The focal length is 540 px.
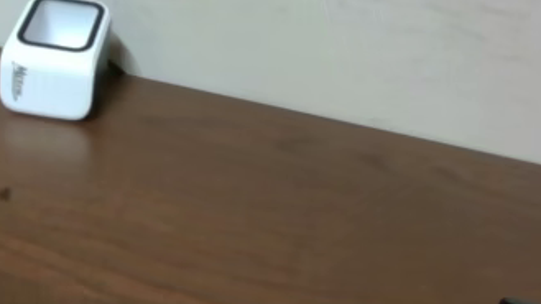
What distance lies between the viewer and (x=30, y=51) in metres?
0.463

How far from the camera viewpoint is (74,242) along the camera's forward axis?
0.353 metres

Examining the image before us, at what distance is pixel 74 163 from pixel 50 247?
0.108 meters

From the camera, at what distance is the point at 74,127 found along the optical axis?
0.486 metres

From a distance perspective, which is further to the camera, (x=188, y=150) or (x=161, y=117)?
(x=161, y=117)

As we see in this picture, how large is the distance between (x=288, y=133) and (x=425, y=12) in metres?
0.183

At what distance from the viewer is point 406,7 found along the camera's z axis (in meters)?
0.558

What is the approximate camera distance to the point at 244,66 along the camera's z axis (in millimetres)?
602

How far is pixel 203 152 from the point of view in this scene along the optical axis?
49.7 cm

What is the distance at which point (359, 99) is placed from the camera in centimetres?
60.9

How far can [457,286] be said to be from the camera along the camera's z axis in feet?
1.325

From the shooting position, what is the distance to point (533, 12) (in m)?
0.551

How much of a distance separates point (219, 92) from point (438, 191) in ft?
0.852

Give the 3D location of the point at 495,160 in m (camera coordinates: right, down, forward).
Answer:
(0.245, 0.009, 0.617)

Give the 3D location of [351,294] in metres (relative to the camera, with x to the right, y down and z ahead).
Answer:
(0.054, 0.097, 0.370)

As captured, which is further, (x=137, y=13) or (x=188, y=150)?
(x=137, y=13)

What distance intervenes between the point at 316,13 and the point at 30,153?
12.59 inches

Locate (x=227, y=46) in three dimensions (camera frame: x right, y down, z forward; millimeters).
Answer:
(-49, -117, 593)

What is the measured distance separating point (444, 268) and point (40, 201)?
0.309m

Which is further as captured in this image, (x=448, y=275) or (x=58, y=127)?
(x=58, y=127)

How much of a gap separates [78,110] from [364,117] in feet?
1.029

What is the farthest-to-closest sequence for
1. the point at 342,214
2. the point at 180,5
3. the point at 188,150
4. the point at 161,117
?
the point at 180,5 → the point at 161,117 → the point at 188,150 → the point at 342,214

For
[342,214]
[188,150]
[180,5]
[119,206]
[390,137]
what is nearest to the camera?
[119,206]
